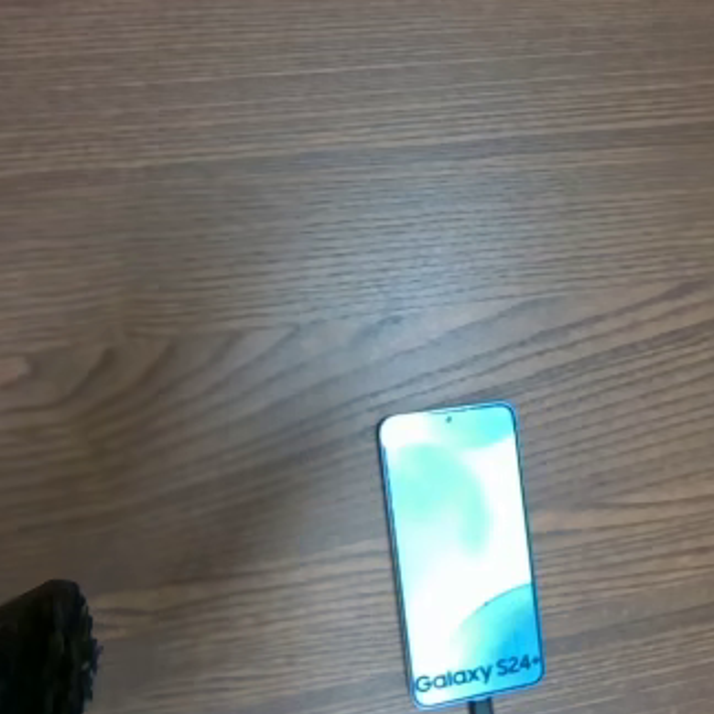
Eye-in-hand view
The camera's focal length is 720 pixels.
What's the minimum gripper opening that fits around the phone seen at (468, 596)?
A) 15 cm
B) 7 cm
B
what is distance of the phone seen at (468, 596) to the camera
A) 39 cm
B) 9 cm
C) 18 cm
A
length the phone seen at (468, 596) please
A) 8 cm
B) 16 cm
B
